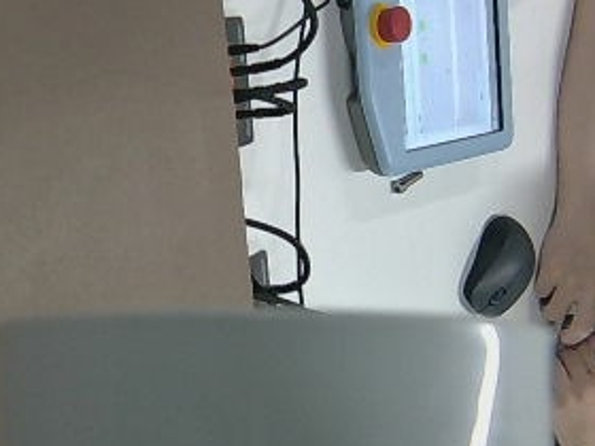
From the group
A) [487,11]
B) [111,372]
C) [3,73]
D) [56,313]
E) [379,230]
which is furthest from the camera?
[487,11]

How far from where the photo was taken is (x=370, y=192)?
2.853 ft

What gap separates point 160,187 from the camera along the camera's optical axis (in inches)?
21.24

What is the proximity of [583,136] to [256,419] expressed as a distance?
3.490 ft

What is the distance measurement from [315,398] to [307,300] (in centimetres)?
70.5

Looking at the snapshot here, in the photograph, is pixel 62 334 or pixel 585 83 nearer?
pixel 62 334

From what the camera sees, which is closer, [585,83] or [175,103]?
[175,103]

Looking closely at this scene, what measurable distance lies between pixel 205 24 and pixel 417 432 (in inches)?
18.57

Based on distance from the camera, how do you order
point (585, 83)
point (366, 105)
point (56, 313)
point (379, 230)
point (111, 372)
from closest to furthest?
point (111, 372)
point (56, 313)
point (366, 105)
point (379, 230)
point (585, 83)

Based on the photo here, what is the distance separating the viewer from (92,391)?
111 millimetres

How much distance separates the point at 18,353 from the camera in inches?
4.60

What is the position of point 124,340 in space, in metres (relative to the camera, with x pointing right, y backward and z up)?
(-0.020, -0.110, -0.013)

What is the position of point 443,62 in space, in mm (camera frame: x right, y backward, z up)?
(126, -892, 141)

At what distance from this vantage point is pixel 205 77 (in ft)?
1.84

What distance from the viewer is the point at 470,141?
930 millimetres

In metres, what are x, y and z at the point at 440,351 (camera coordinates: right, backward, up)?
(0.016, -0.114, -0.015)

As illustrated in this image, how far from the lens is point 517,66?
3.464ft

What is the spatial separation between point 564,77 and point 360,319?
1077 mm

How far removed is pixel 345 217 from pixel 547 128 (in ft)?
1.21

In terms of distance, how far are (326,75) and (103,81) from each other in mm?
333

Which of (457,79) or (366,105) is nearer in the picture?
(366,105)

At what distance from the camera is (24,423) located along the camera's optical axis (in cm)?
11.6

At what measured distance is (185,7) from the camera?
54.6cm
